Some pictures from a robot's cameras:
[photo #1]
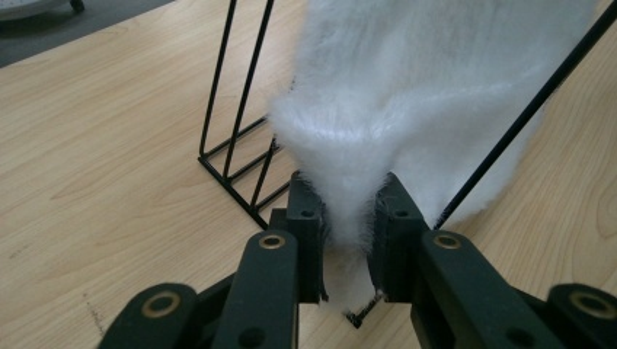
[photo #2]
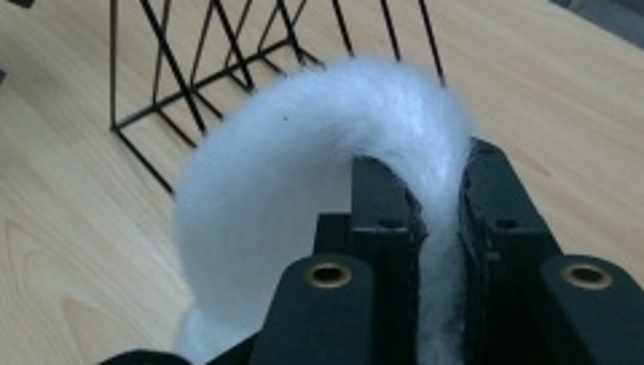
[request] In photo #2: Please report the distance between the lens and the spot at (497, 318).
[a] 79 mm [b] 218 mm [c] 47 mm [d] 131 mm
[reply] a
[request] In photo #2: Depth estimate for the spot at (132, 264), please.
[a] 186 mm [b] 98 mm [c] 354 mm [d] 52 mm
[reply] c
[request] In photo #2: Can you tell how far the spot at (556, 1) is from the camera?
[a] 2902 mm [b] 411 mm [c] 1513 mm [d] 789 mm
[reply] c
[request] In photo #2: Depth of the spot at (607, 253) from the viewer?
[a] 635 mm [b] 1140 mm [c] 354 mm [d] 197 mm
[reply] c
